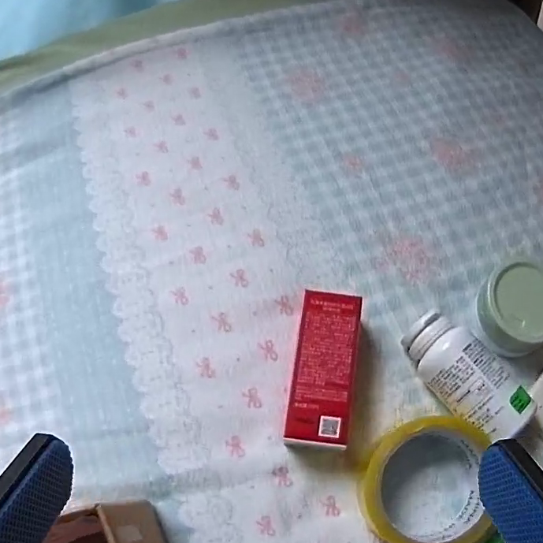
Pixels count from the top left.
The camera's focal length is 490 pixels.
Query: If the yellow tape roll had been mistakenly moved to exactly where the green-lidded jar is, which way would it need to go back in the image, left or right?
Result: left
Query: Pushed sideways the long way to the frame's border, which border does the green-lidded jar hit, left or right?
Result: left
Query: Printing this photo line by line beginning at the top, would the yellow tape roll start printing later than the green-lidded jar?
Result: yes
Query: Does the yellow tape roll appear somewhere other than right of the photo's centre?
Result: no
